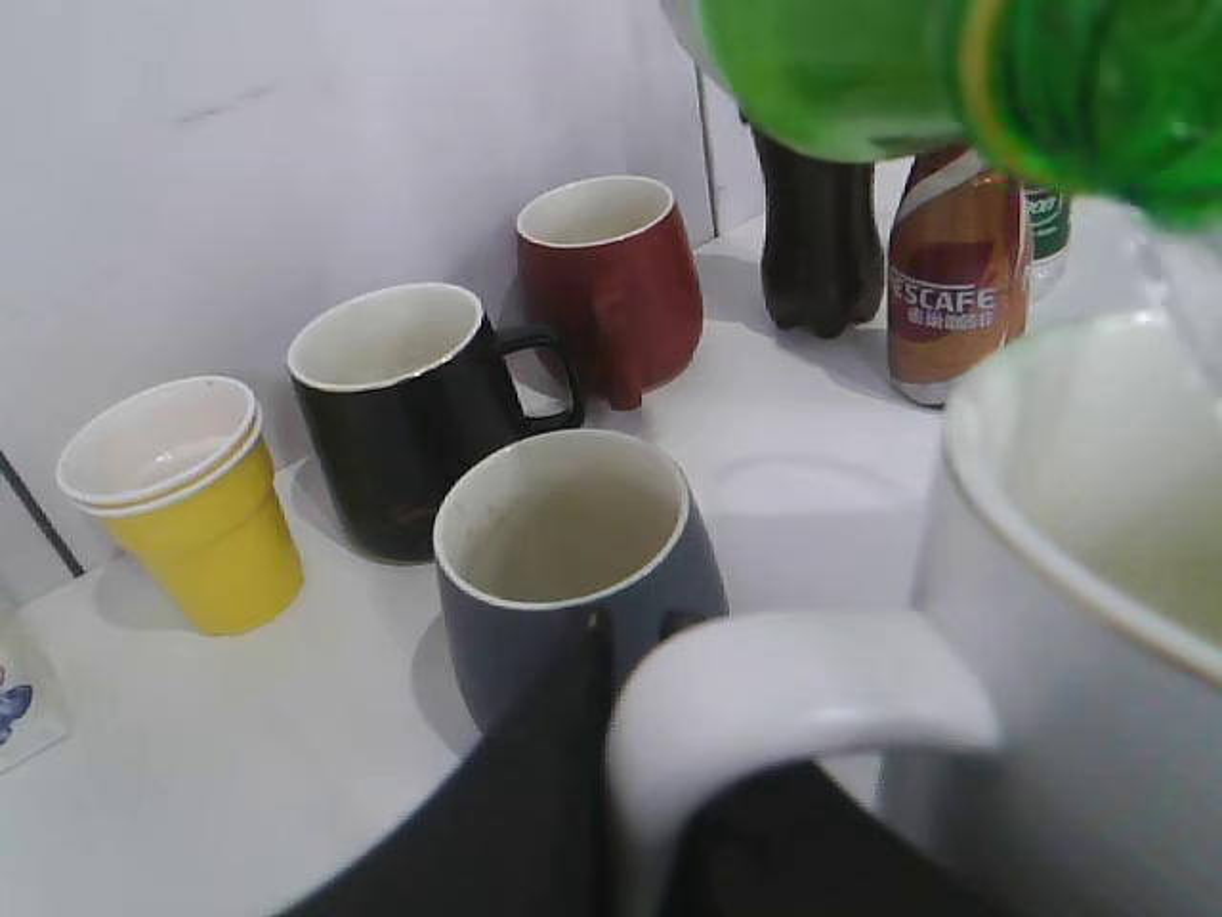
To reach the yellow paper cup near column 189, row 514, the black mug near column 401, row 411 would have to move horizontally in the image, toward the left.
Since the yellow paper cup near column 189, row 514 won't move, the grey mug near column 573, row 553 must go to the left in the image to meet it.
If the yellow paper cup near column 189, row 514 were picked up and set down at the red-brown mug near column 613, row 268, it would have traveled across the image to the right.
For the yellow paper cup near column 189, row 514 versus the red-brown mug near column 613, row 268 in the camera frame, the vertical direction is down.
Vertical direction of the grey mug near column 573, row 553 from the black mug near column 401, row 411 in the frame: down
